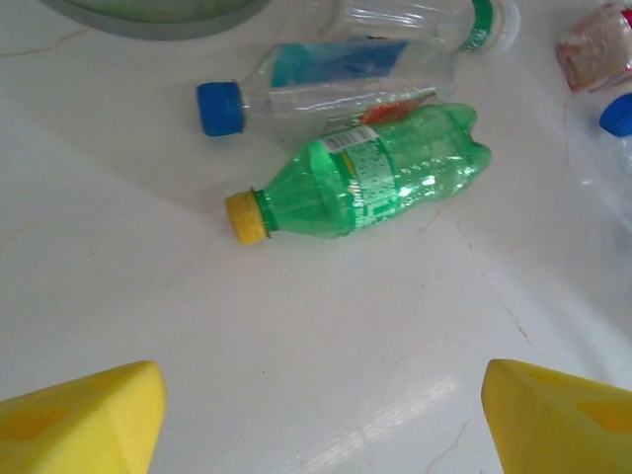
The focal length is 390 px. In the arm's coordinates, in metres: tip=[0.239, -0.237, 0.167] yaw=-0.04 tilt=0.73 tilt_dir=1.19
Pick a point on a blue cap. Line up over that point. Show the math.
Blue cap: pixel (218, 98)
Where the gripper would land: (251, 350)
Gap right in the image ≈ -0.028 m
Gap up in the image ≈ 0.138 m
Image right, in the arm's axes = (cos(yaw), sin(yaw)) = (cos(-0.04), sin(-0.04)) = (0.999, -0.040)
Image up, in the arm's axes = (-sin(yaw), cos(yaw)) = (0.040, 0.999)
Move = gap right × image right + gap up × image up = -0.028 × (0.999, -0.040) + 0.138 × (0.040, 0.999) = (-0.022, 0.139) m
New position = tip + move = (0.239, -0.237) + (-0.022, 0.139) = (0.217, -0.098) m
Length of the move = √((-0.022)² + 0.139²) = 0.141 m
Lined up before the move (within 0.02 m)? 0.141 ≥ 0.02, so no
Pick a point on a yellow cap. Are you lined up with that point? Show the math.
Yellow cap: pixel (244, 212)
Where the gripper would land: (251, 350)
Gap right in the image ≈ -0.010 m
Gap up in the image ≈ 0.076 m
Image right, in the arm's axes = (cos(yaw), sin(yaw)) = (cos(-0.04), sin(-0.04)) = (0.999, -0.040)
Image up, in the arm's axes = (-sin(yaw), cos(yaw)) = (0.040, 0.999)
Move = gap right × image right + gap up × image up = -0.010 × (0.999, -0.040) + 0.076 × (0.040, 0.999) = (-0.007, 0.076) m
New position = tip + move = (0.239, -0.237) + (-0.007, 0.076) = (0.232, -0.161) m
Length of the move = √((-0.007)² + 0.076²) = 0.076 m
Lined up (within 0.02 m)? 0.076 ≥ 0.02, so no
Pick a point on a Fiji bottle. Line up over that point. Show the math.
Fiji bottle: pixel (310, 91)
Where the gripper would land: (251, 350)
Gap right in the image ≈ 0.023 m
Gap up in the image ≈ 0.144 m
Image right, in the arm's axes = (cos(yaw), sin(yaw)) = (cos(-0.04), sin(-0.04)) = (0.999, -0.040)
Image up, in the arm's axes = (-sin(yaw), cos(yaw)) = (0.040, 0.999)
Move = gap right × image right + gap up × image up = 0.023 × (0.999, -0.040) + 0.144 × (0.040, 0.999) = (0.029, 0.143) m
New position = tip + move = (0.239, -0.237) + (0.029, 0.143) = (0.268, -0.094) m
Length of the move = √(0.029² + 0.143²) = 0.146 m
Lined up before the move (within 0.02 m)? 0.146 ≥ 0.02, so no
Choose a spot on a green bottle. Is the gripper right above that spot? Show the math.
Green bottle: pixel (352, 180)
Where the gripper would land: (251, 350)
Gap right in the image ≈ 0.043 m
Gap up in the image ≈ 0.090 m
Image right, in the arm's axes = (cos(yaw), sin(yaw)) = (cos(-0.04), sin(-0.04)) = (0.999, -0.040)
Image up, in the arm's axes = (-sin(yaw), cos(yaw)) = (0.040, 0.999)
Move = gap right × image right + gap up × image up = 0.043 × (0.999, -0.040) + 0.090 × (0.040, 0.999) = (0.047, 0.088) m
New position = tip + move = (0.239, -0.237) + (0.047, 0.088) = (0.286, -0.149) m
Length of the move = √(0.047² + 0.088²) = 0.100 m
Lined up (within 0.02 m)? 0.100 ≥ 0.02, so no
